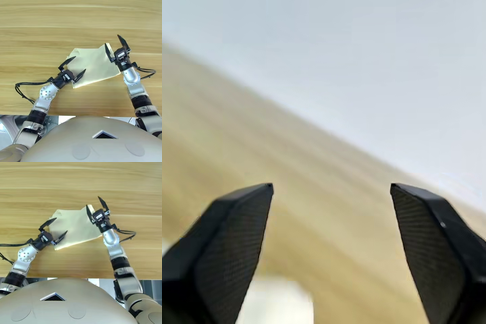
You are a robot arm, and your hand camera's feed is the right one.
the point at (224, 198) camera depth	70 mm
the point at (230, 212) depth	63 mm
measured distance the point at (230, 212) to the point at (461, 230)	70 mm
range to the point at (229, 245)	63 mm
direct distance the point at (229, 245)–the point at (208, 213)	12 mm
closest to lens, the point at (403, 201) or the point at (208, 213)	the point at (208, 213)
